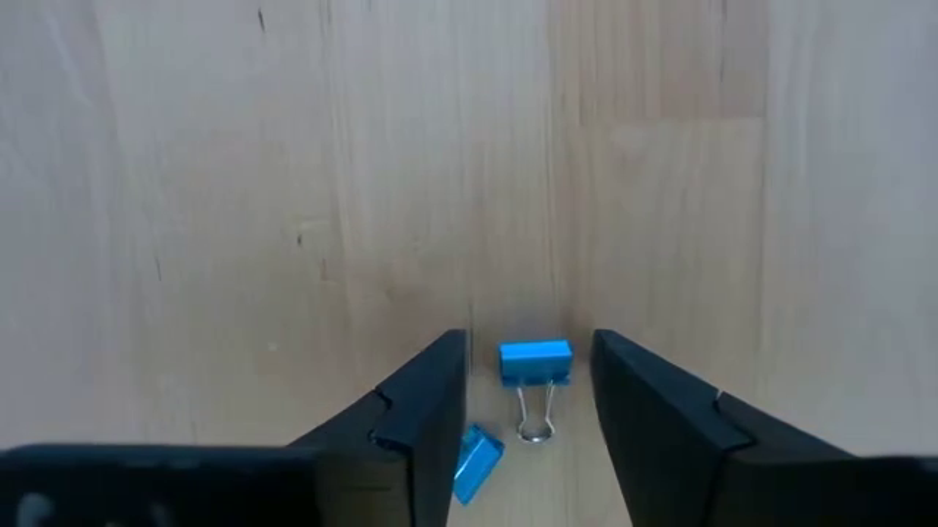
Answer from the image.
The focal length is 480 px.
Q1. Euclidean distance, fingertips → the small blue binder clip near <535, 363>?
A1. 7mm

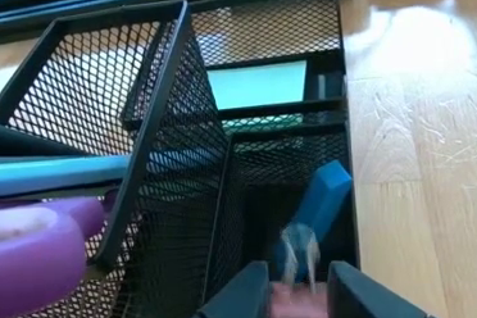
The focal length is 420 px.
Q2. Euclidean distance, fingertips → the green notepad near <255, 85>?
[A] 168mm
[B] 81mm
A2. [A] 168mm

